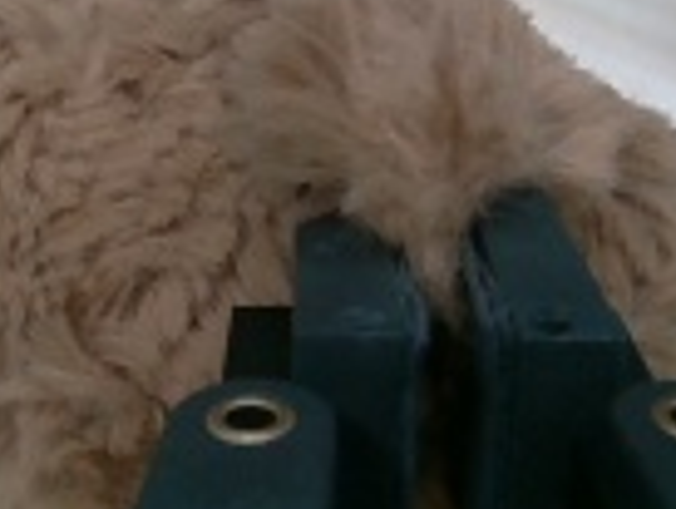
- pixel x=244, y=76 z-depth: 12 centimetres
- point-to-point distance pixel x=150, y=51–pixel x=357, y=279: 6 centimetres
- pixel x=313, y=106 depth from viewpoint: 11 centimetres
